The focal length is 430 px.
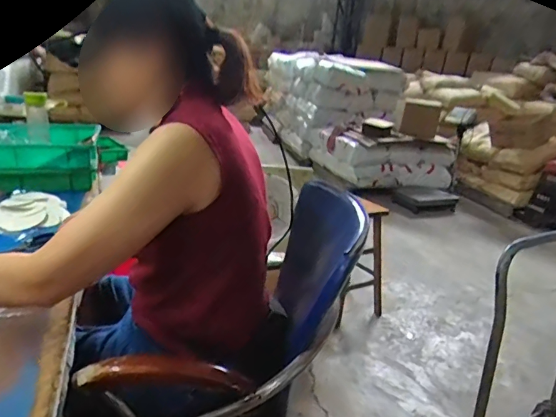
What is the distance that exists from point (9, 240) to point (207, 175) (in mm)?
578

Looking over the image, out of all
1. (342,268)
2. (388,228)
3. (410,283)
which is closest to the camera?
(342,268)

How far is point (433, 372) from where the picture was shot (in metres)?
1.69

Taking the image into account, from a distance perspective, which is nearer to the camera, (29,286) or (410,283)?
(29,286)

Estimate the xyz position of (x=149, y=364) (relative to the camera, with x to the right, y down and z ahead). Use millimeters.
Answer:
(-197, 241, 660)

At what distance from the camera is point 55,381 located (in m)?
0.60

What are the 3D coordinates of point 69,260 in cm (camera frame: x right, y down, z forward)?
(-29.5, 7.4, 60.8)

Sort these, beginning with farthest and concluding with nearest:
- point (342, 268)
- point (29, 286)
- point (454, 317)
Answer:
1. point (454, 317)
2. point (342, 268)
3. point (29, 286)

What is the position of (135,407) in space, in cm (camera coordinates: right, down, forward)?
(-25.1, 35.2, 75.9)

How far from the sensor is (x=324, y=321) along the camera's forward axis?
76.4cm

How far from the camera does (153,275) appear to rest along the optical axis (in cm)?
80.6

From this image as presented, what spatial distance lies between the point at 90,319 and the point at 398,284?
175.5 centimetres

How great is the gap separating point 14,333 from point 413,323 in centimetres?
174.9

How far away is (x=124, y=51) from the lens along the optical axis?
734 millimetres

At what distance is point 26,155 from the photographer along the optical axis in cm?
123.1

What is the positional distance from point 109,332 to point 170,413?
19.5 cm

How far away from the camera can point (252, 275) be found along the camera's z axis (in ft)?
2.91

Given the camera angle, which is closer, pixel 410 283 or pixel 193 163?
pixel 193 163

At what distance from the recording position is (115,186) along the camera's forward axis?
62.8 cm

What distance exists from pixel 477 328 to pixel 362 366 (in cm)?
66.0

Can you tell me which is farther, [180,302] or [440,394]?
[440,394]

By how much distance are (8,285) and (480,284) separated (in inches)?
91.51

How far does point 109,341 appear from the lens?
80.1 cm
